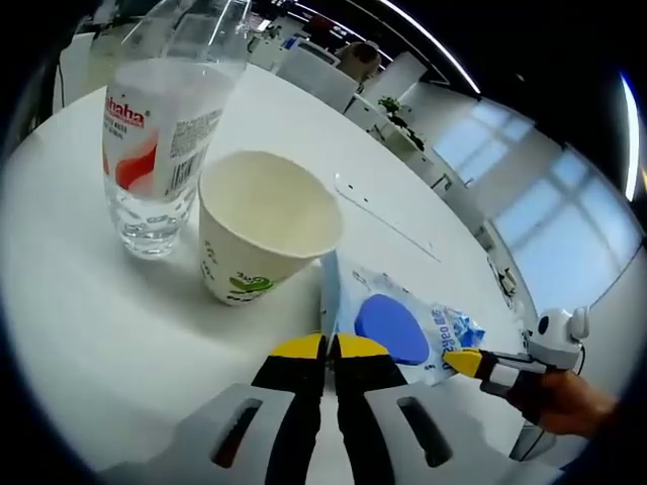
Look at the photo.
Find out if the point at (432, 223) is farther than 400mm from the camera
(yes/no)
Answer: yes
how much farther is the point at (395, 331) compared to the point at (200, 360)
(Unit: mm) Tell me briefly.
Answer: About 84mm further away.
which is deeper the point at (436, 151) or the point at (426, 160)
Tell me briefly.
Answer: My answer is the point at (436, 151).
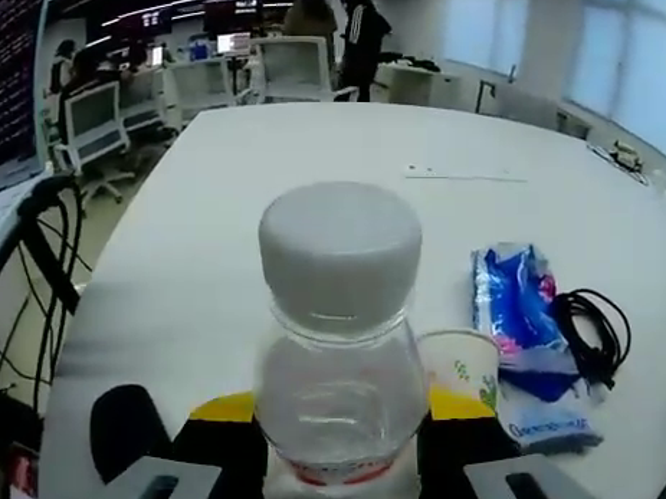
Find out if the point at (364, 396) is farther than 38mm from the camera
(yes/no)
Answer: yes
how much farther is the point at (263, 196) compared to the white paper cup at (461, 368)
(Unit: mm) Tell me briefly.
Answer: About 265mm further away.
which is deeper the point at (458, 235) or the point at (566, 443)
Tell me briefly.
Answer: My answer is the point at (458, 235).
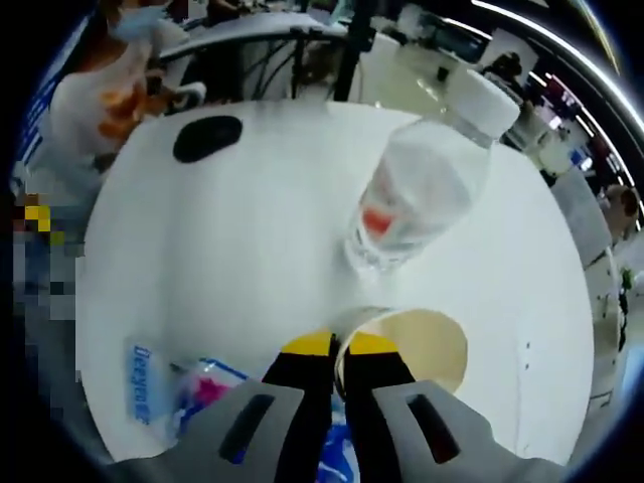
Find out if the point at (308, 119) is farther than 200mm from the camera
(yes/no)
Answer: yes
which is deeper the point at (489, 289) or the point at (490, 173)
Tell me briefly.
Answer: My answer is the point at (490, 173).
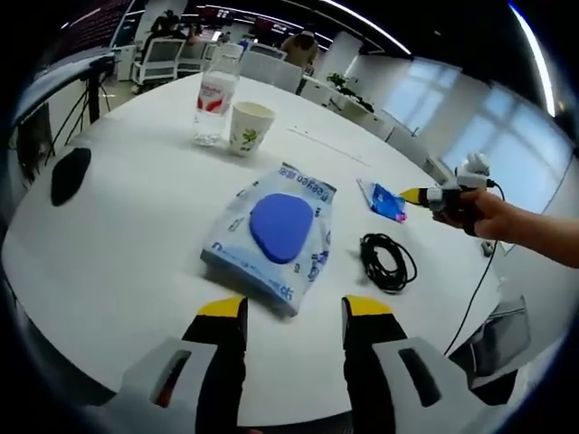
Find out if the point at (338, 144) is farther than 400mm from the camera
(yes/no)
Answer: yes
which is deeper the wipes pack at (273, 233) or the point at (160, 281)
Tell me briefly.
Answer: My answer is the wipes pack at (273, 233).
